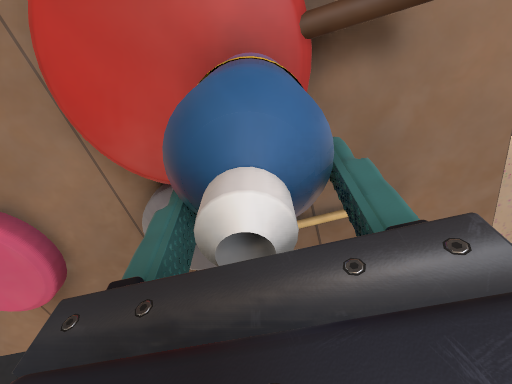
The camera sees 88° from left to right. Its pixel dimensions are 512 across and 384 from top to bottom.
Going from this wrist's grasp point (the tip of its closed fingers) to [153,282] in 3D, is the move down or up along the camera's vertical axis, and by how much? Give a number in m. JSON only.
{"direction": "down", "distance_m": 0.035}

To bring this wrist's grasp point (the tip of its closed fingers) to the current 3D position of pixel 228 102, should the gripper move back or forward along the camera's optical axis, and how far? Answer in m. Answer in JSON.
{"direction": "back", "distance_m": 0.057}

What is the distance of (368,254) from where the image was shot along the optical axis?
2.32 inches

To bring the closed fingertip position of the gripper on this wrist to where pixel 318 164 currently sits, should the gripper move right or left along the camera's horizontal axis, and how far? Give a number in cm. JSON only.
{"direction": "right", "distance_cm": 2.3}

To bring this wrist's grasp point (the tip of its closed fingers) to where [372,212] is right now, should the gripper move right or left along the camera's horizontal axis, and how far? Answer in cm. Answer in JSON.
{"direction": "right", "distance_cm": 3.6}

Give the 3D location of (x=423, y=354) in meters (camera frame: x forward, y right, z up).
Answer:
(0.041, 0.026, -0.025)

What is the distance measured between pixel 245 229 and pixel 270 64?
0.11 meters

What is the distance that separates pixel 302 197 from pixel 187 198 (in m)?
0.05

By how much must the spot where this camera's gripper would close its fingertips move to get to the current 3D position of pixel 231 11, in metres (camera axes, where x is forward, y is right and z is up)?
(0.066, -0.022, 0.137)

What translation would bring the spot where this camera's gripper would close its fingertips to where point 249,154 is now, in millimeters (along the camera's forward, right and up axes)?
(-66, -4, 1)

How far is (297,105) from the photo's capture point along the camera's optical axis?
100mm

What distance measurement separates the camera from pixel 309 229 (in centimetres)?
39.1

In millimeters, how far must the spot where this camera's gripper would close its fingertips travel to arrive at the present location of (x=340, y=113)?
197

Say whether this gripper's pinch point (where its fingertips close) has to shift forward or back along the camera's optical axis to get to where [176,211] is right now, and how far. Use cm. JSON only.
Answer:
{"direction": "back", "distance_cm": 2.9}

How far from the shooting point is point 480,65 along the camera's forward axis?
28.1 cm

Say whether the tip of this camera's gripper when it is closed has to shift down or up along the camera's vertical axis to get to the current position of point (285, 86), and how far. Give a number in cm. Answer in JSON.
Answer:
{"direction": "up", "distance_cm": 2.9}

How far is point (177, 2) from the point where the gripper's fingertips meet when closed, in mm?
168

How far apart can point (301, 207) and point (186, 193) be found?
0.05 metres

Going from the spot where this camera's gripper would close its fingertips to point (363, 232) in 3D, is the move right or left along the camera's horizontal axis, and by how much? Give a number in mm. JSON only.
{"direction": "right", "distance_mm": 35}

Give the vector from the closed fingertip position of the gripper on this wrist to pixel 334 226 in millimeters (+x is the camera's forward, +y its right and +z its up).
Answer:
(237, 113, -62)
